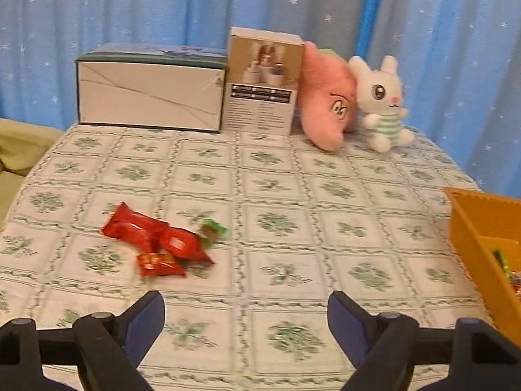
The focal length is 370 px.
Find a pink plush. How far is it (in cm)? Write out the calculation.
Pixel: (328, 104)
Endpoints: (298, 94), (356, 102)
Apparent span = sqrt((356 - 298)**2 + (102 - 94)**2) = 59 px
Real span ~ 11.6 cm
Depth = focal length * real span / apparent span = 370 * 11.6 / 59 = 72.7 cm
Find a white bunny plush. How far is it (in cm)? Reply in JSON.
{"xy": [383, 104], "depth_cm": 65.2}
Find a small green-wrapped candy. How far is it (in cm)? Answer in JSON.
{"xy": [213, 228], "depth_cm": 42.6}
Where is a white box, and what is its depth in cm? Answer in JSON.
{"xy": [150, 92], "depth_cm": 62.1}
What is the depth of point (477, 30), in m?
0.758
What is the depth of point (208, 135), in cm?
66.2
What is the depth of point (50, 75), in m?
1.053
